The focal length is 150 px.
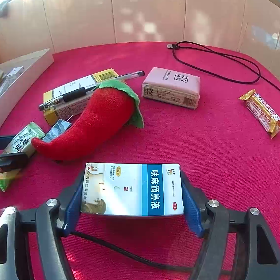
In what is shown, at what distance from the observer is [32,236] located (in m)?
0.095

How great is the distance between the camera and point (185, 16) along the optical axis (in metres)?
0.304

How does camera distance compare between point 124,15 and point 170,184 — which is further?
point 124,15

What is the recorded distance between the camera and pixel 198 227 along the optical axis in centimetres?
6.8

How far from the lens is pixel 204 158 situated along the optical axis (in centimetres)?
14.6

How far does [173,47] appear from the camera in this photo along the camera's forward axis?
31.9 centimetres

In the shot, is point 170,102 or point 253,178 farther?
point 170,102

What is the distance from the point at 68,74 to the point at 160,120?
0.215 meters

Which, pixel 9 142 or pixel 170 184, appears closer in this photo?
pixel 170 184

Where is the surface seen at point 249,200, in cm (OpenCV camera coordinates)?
(10.8, 6.0, 11.3)

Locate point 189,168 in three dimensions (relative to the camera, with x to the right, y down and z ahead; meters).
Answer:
(0.048, 0.027, 0.139)

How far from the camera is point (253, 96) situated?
17.4 centimetres

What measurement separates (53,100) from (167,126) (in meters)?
0.144

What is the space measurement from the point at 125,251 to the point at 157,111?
0.156 m

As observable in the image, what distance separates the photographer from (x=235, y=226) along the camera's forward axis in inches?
2.49

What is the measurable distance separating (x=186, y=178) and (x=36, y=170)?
0.151m

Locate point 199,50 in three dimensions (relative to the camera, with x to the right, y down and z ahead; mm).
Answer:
(163, -235, 332)

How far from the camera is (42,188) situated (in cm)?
12.6

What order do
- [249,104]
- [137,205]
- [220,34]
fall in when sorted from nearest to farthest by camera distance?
[137,205]
[249,104]
[220,34]

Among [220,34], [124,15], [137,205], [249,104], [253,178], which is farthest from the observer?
[220,34]

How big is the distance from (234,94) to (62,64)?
1.236 ft

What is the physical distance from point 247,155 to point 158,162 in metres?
0.106

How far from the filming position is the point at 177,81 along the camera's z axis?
0.590ft
